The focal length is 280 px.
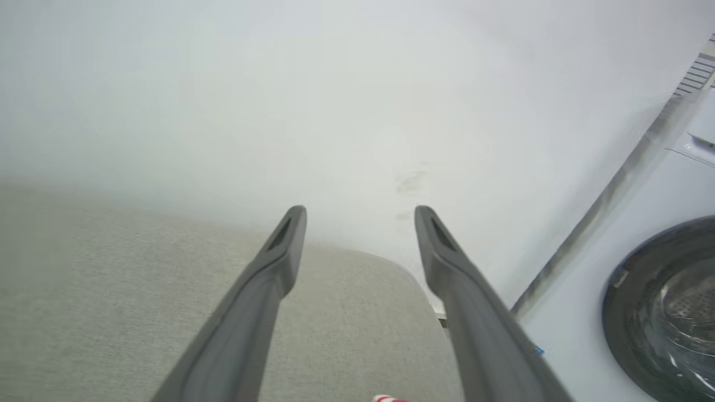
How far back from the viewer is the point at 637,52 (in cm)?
55.6

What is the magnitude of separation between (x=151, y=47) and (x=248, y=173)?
27.4 centimetres

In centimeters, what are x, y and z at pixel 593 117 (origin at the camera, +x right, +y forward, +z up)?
(55.2, 61.7, 18.8)

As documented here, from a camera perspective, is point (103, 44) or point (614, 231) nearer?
point (103, 44)

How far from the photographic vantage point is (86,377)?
207 mm

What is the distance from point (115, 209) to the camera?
0.392m

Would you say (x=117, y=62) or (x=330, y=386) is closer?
(x=330, y=386)

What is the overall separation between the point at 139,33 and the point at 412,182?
595 millimetres

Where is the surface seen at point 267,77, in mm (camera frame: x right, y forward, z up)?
(-166, 510, 226)

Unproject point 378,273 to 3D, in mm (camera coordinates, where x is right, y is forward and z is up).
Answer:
(39, 476, -130)

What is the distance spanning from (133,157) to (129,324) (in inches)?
16.34

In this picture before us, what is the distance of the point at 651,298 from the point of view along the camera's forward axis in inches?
23.05

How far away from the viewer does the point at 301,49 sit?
49.7 cm

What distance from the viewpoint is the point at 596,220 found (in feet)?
2.436

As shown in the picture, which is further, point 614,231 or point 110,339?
point 614,231

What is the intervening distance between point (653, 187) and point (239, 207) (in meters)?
0.899

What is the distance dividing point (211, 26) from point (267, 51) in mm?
98

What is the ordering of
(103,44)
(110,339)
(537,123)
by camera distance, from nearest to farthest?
(110,339) → (103,44) → (537,123)

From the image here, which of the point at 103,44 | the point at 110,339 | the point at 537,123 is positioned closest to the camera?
the point at 110,339

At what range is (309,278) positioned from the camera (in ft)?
1.310

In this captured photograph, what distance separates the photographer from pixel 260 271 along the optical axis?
7.7cm

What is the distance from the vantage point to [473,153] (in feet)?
2.077

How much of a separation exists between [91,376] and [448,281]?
300mm
